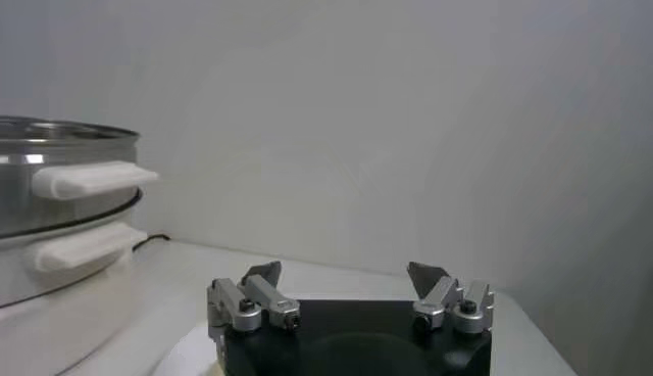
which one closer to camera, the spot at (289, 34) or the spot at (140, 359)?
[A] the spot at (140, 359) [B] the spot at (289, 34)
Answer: A
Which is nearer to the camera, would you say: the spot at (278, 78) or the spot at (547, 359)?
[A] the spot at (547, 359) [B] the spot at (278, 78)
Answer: A
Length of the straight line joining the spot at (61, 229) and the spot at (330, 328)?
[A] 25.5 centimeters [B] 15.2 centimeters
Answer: A
